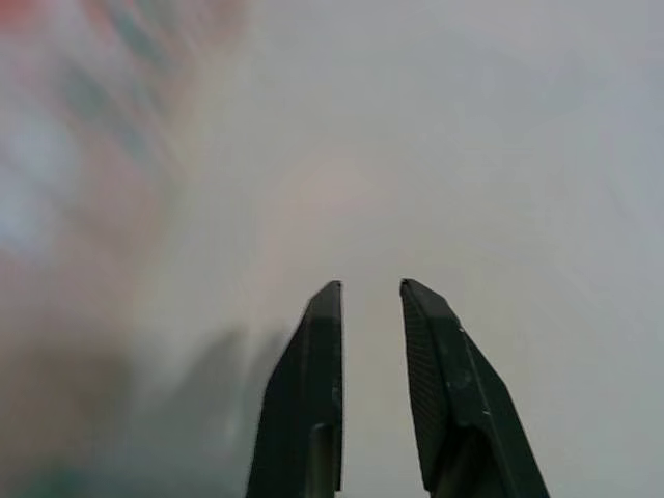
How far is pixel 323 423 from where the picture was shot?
6.5 cm

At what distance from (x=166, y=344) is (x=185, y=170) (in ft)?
0.285

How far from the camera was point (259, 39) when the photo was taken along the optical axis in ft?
0.907

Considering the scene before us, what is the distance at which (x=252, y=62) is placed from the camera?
26.4 cm

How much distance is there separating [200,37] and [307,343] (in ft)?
0.821

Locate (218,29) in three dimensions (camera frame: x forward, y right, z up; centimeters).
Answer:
(27.3, -7.5, 14.1)

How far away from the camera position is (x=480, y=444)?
6.5 cm

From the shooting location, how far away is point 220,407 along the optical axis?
0.159m

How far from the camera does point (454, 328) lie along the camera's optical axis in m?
0.081

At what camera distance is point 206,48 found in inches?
10.22

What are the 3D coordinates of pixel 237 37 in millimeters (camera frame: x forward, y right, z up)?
(273, -63, 136)

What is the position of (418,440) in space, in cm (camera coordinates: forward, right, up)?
(8.0, 1.6, -3.7)

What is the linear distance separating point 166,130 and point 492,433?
206 millimetres

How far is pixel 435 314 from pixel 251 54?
0.785 feet

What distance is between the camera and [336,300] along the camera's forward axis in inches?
3.63

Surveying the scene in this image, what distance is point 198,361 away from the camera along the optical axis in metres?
0.167
